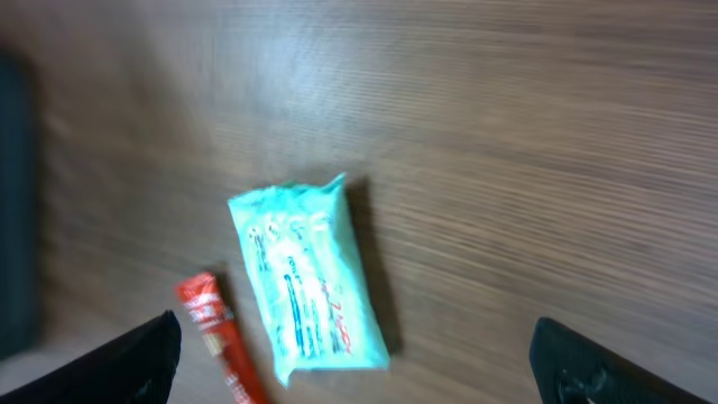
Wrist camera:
1. Sweeping upward from the bottom border of the picture, would the red stick sachet located at (198, 291) be reached after the packet located at (293, 223)?
No
2. To move the red stick sachet located at (198, 291) toward the middle of the image, do I slide it right or left?
Right
3. If the image is split into two equal columns numbered 0 and 1 from the right, which holds the red stick sachet located at (198, 291), column 0 or column 1?
Column 1
